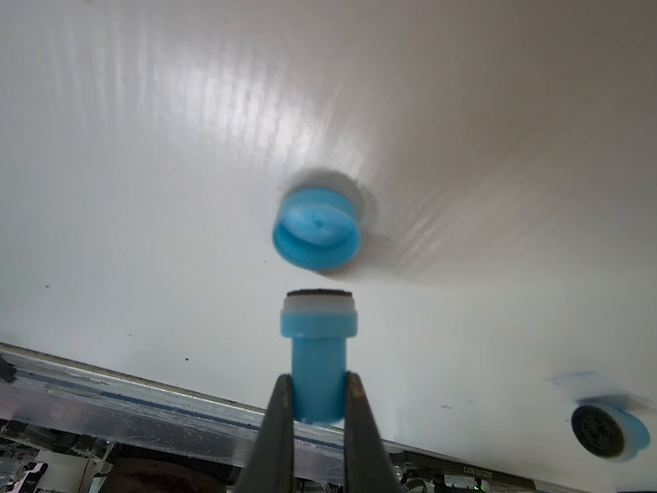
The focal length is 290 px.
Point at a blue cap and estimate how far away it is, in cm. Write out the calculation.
Position in the image: (316, 237)
Edge pixels: (273, 229), (359, 229)
Size in pixels = 359 − 273 = 86 px
Actual size ≈ 2.6 cm
Depth = focal length × actual size / size in pixels = 290 × 2.6 / 86 = 8.8 cm
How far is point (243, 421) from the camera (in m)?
0.308
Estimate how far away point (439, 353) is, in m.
0.148
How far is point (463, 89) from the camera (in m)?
0.060
